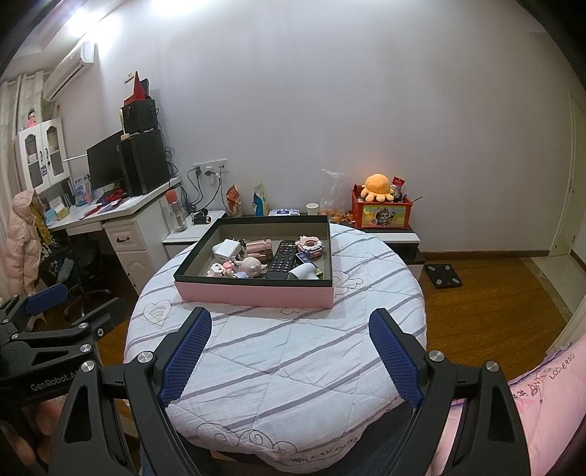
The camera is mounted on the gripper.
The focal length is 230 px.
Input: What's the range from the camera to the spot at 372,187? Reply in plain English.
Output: That's 1.133 m.
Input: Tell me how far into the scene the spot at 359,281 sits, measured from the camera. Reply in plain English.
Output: The camera is 0.403 m from the spot at 359,281.
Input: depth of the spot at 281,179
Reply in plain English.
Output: 1.341 m, roughly.
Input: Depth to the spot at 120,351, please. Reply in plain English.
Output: I'd estimate 1.029 m.
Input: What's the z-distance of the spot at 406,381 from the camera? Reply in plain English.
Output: Maybe 0.067 m.
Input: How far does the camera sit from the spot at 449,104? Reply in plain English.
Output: The camera is 0.921 m from the spot at 449,104.
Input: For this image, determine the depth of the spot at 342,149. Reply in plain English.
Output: Maybe 1.199 m.
